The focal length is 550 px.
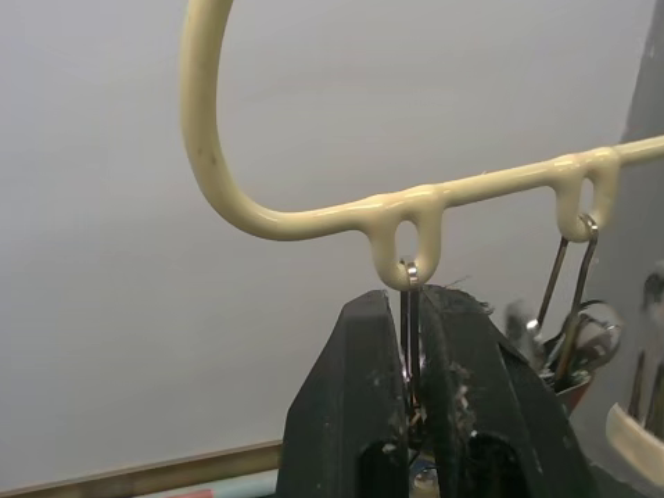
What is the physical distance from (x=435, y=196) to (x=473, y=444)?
5.9 centimetres

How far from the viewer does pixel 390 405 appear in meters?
0.068

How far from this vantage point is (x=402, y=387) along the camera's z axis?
72mm

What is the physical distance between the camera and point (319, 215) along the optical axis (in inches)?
4.18

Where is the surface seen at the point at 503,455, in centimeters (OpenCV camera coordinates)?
(2.0, 2.4, 6.2)

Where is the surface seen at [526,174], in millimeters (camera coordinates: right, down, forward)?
(45, -18, 125)

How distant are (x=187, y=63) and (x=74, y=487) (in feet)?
3.391

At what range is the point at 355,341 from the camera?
8.0 centimetres

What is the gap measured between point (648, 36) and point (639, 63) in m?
0.039

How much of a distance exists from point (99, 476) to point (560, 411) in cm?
103.8

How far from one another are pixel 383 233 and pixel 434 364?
0.035 metres

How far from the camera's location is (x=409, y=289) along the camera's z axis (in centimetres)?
10.6

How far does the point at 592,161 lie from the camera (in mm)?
132

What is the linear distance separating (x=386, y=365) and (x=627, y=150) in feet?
0.333

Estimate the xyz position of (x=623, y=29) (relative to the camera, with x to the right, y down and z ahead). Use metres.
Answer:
(0.428, -0.323, 0.783)

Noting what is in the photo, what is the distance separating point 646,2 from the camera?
2.525 feet

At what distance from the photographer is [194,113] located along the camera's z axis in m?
0.088

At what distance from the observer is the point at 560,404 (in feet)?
0.222
